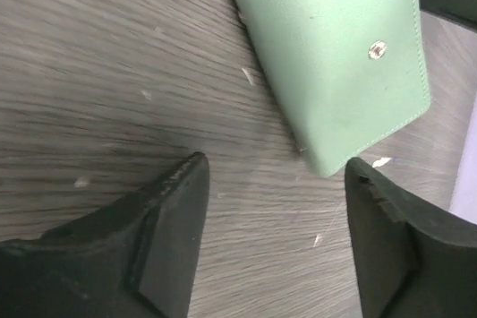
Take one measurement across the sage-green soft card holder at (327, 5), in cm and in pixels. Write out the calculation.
Physical size: about 7.3 cm
Edge pixels: (263, 70), (418, 5)
Size in the image = sqrt((418 - 263)^2 + (70 - 5)^2) = 168 px
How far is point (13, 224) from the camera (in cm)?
10.2
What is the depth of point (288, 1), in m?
0.140
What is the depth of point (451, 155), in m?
0.449
